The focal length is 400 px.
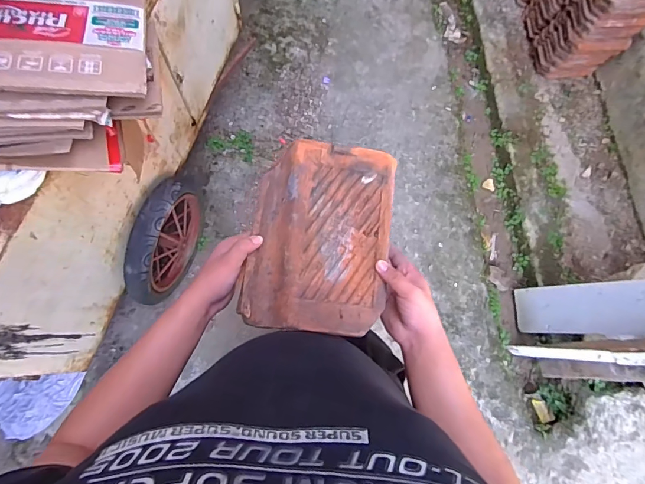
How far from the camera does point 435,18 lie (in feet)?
7.171

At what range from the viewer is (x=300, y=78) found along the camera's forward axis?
76.75 inches

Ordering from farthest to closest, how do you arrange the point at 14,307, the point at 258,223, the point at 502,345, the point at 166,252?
the point at 502,345 → the point at 166,252 → the point at 14,307 → the point at 258,223

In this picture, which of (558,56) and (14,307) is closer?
(14,307)

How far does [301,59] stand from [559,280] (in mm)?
1600

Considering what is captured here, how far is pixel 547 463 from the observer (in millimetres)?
1499

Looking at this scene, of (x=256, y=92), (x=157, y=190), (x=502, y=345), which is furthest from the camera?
(x=256, y=92)

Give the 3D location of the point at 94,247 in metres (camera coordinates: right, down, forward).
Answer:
(-0.648, 0.016, 1.123)

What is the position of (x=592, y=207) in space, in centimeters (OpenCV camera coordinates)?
(124.7, -16.0, 182.9)

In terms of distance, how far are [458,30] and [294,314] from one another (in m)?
2.171

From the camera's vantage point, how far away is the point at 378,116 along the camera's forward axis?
1.921m

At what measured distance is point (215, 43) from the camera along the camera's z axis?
1.471 metres

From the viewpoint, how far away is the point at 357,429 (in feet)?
1.028

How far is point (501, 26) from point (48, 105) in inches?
84.07

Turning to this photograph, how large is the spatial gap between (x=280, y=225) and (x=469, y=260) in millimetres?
1374

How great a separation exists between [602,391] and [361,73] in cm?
175.0

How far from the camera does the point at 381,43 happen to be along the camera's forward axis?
2.033 m

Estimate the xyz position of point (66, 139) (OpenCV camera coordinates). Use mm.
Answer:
(-487, -196, 752)

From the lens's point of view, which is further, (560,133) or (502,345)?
(560,133)

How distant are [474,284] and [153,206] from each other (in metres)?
1.325

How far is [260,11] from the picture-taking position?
2.058 m

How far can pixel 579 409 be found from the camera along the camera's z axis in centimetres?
157.0

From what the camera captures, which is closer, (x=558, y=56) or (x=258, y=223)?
(x=258, y=223)
